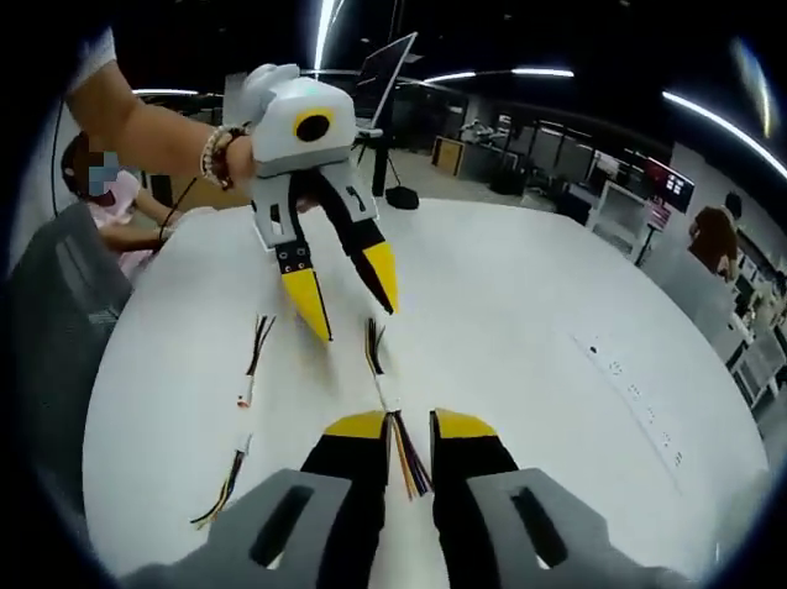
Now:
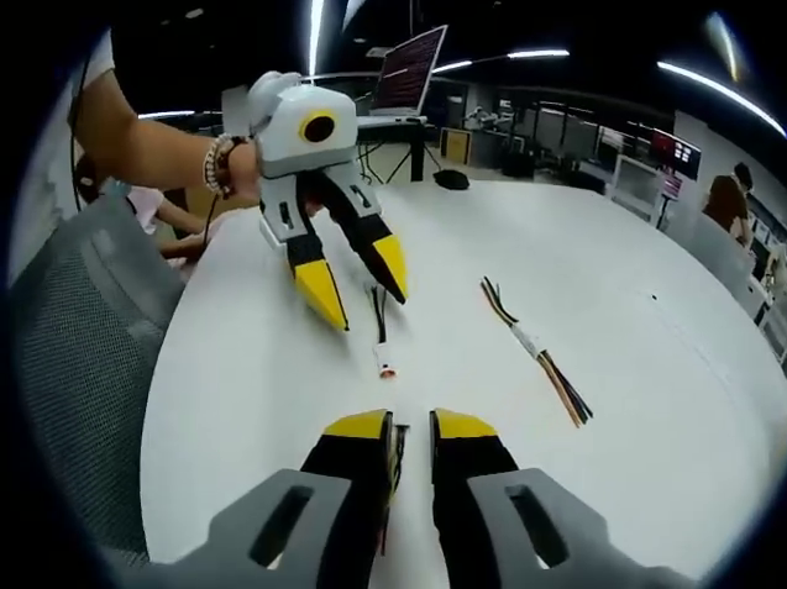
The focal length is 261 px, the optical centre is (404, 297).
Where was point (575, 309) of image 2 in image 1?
[471, 361]
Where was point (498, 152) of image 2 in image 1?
[490, 167]
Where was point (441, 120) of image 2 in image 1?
[439, 128]
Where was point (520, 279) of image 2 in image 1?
[417, 320]
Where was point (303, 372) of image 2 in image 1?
[189, 385]
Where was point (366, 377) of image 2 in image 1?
[229, 400]
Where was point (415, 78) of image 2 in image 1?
[378, 90]
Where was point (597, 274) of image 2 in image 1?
[524, 318]
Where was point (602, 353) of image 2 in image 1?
[484, 419]
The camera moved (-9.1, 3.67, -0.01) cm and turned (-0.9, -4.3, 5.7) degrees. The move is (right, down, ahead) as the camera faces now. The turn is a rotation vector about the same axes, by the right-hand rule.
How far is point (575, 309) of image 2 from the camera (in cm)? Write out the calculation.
Same point in image 1: (471, 361)
Lens distortion: too large to triangulate
Estimated depth ≈ 22.7 cm
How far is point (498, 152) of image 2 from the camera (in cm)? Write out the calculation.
Same point in image 1: (490, 167)
Lens distortion: too large to triangulate
Estimated depth ≈ 417.3 cm
